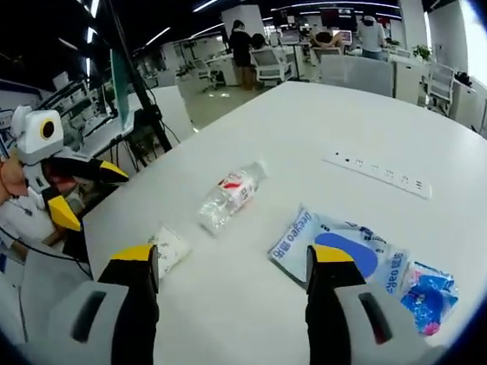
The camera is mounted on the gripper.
> Would turning the camera left swing it toward or away from the white power strip?
away from
> Suppose a sheet of paper hides the photo's right half. Would most of the white power strip be hidden?
yes
